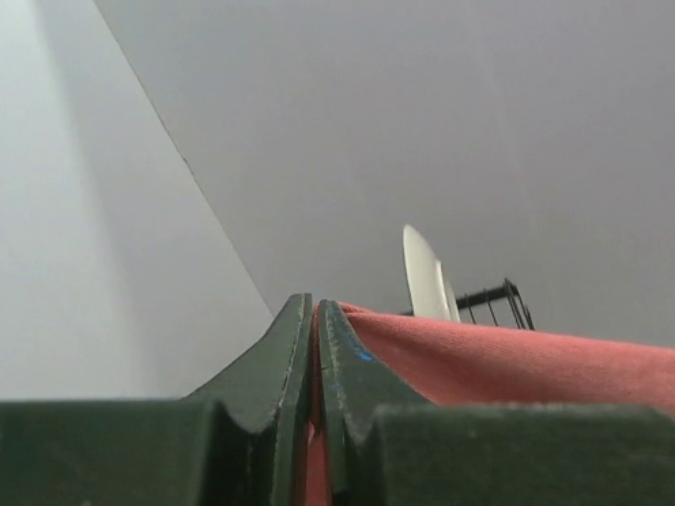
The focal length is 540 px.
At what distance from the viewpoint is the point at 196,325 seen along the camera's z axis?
59.6cm

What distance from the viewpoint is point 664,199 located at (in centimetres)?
62.1

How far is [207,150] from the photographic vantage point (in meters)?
0.68

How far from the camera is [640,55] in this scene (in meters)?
0.56

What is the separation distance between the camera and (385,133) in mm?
643

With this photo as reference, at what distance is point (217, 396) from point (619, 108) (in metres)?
0.63

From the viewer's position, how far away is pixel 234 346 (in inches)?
25.87

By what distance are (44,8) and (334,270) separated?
45.4cm

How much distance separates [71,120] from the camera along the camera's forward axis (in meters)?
0.51

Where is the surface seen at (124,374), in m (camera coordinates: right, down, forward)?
(-0.191, 0.109, 0.471)

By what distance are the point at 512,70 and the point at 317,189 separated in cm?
26.8

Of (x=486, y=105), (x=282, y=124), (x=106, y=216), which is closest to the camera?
(x=106, y=216)

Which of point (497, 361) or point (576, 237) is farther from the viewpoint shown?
point (576, 237)

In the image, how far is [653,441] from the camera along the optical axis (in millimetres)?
33

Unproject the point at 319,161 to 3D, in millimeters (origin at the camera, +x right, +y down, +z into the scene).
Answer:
(-23, -115, 670)

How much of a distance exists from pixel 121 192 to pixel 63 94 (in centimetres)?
11.0

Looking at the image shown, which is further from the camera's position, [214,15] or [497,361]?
[214,15]

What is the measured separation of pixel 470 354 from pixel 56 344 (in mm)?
370

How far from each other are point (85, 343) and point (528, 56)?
0.53m

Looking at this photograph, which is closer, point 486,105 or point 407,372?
point 407,372

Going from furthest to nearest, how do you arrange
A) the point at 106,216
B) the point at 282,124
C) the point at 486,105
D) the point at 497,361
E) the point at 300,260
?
the point at 300,260
the point at 282,124
the point at 486,105
the point at 106,216
the point at 497,361

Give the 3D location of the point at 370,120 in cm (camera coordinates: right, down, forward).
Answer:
(4.0, -15.9, 63.8)

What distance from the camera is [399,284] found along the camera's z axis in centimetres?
73.3
